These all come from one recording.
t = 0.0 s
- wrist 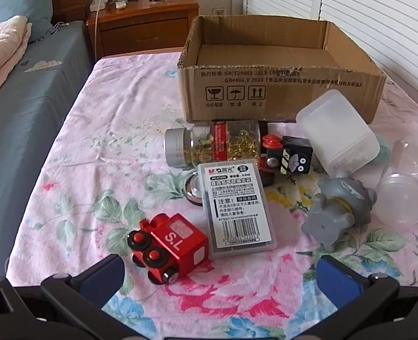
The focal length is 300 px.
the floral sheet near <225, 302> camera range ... 8.1 inches.
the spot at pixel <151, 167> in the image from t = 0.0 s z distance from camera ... 12.4 inches.
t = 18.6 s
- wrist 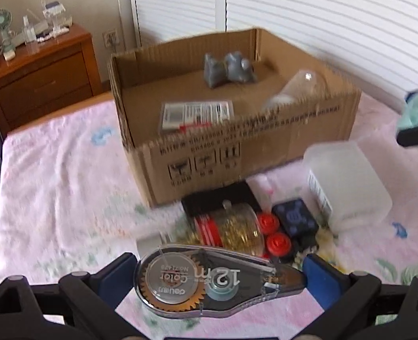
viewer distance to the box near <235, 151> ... 10.7 inches.
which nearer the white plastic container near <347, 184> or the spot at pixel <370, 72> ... The white plastic container near <347, 184>.
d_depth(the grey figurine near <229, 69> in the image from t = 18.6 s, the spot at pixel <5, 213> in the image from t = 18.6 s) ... 4.7 inches.
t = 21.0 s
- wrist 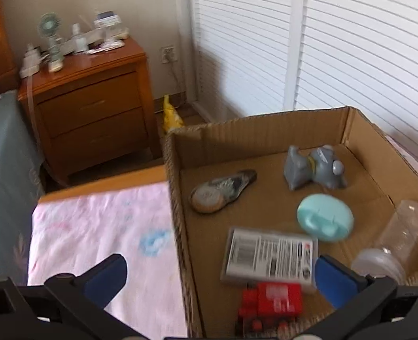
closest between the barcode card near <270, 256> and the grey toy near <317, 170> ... The barcode card.
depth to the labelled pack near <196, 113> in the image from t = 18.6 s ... 13.5 inches.
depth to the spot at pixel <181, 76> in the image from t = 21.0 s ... 60.5 inches.
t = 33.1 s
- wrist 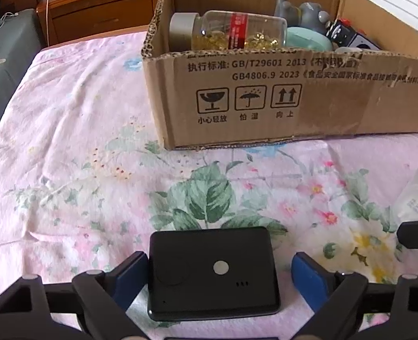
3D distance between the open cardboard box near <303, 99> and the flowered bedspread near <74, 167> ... 6.8 inches.
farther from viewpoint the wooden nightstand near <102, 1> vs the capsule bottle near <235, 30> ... The wooden nightstand.
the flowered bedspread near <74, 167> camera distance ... 8.2 inches.
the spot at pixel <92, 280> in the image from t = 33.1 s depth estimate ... 3.6 inches.
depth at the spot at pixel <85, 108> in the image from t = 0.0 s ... 16.1 inches.
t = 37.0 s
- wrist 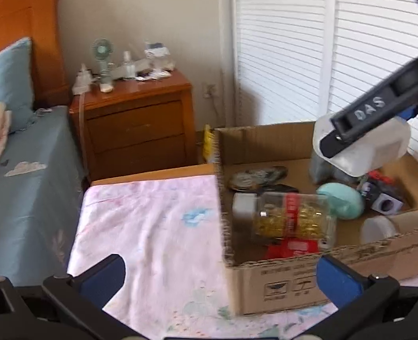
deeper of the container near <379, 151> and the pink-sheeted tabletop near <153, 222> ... The pink-sheeted tabletop.
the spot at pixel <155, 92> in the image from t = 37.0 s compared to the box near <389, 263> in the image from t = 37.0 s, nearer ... The box near <389, 263> in the image from t = 37.0 s.
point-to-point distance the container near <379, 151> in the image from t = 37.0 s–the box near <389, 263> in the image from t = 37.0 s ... 4.1 inches.
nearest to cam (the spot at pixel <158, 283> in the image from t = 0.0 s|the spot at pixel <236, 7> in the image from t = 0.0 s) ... The spot at pixel <158, 283> in the image from t = 0.0 s.
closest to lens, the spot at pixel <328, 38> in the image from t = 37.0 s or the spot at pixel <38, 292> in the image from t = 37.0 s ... The spot at pixel <38, 292> in the image from t = 37.0 s.
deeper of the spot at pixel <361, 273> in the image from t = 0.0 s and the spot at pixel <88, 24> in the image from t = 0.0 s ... The spot at pixel <88, 24> in the image from t = 0.0 s.
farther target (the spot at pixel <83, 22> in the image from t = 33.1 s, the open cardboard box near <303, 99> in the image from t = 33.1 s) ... The spot at pixel <83, 22> in the image from t = 33.1 s.
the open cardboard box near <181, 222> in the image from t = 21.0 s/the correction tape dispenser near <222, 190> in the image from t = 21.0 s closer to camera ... The open cardboard box.
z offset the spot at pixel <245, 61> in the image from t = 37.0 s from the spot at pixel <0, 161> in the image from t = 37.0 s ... 24.9 inches.
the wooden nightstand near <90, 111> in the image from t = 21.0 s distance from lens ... 39.6 inches.
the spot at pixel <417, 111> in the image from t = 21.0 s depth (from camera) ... 17.8 inches.
